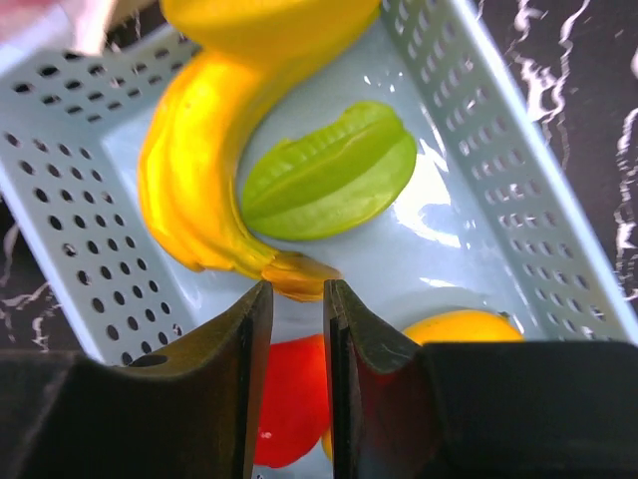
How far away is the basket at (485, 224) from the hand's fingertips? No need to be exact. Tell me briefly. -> About 14 cm.
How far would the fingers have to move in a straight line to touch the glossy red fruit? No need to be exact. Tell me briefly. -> 8 cm, roughly.
